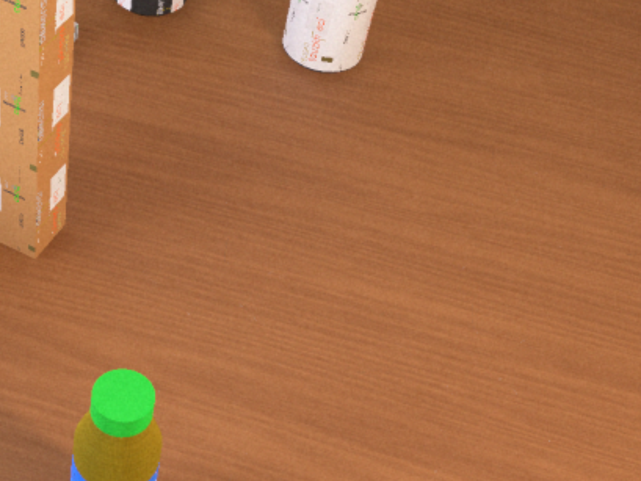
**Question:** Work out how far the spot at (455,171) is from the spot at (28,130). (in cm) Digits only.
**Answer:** 34.9

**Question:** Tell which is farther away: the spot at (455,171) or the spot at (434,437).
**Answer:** spot at (455,171)

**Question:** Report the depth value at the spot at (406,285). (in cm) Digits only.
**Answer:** 78.9

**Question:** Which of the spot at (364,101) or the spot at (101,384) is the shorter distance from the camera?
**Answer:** spot at (101,384)

